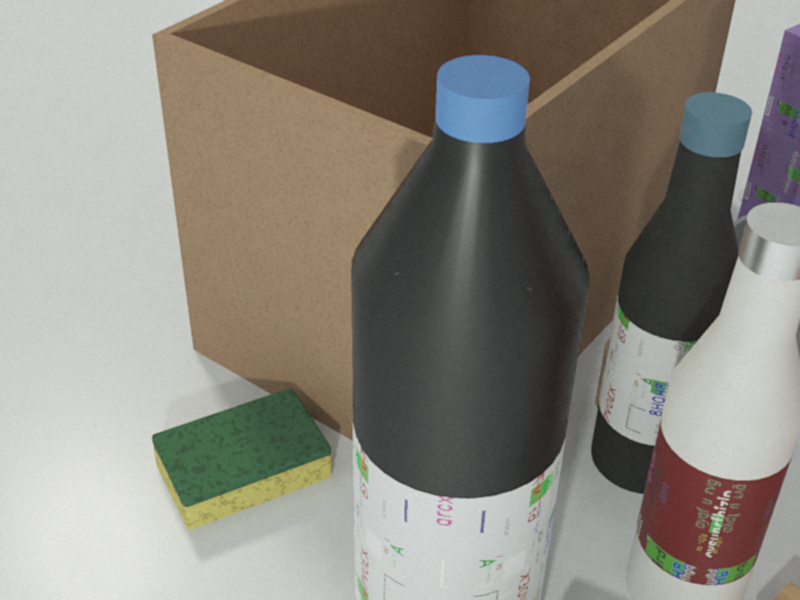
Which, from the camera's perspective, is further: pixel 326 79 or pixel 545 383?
pixel 326 79

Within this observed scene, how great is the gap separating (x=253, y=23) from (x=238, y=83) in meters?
0.09

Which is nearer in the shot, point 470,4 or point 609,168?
point 609,168

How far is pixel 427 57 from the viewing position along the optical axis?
2.644ft

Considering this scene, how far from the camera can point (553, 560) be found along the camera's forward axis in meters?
0.60

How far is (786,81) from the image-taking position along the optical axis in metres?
0.73

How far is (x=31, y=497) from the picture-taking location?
0.63m

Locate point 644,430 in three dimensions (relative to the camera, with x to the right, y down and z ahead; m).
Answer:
(0.132, 0.070, 0.608)

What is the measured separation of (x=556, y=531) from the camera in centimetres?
61.7

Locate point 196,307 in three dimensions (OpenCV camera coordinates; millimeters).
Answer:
(-126, 5, 699)

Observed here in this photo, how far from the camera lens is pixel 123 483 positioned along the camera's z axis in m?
0.64

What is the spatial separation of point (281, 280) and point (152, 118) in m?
0.38

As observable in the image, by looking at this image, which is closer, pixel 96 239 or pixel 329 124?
pixel 329 124

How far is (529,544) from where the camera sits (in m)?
0.47

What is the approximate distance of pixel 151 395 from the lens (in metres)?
0.69

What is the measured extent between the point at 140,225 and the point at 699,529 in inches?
19.03

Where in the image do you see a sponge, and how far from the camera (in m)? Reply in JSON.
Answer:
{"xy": [241, 457], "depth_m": 0.621}

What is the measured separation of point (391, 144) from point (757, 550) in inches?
10.26
